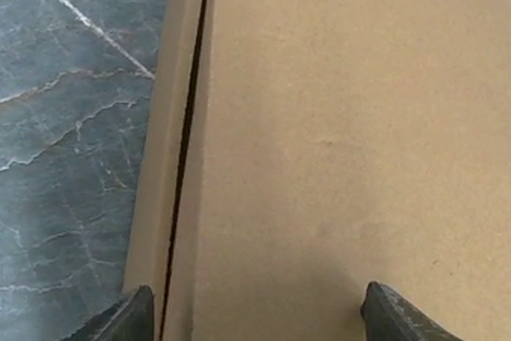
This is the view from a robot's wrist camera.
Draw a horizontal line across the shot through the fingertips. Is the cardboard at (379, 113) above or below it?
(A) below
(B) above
(B) above

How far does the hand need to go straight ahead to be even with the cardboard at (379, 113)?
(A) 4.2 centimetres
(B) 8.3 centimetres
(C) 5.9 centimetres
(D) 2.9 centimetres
(C) 5.9 centimetres

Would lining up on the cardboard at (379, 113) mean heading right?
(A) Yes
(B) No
(A) Yes

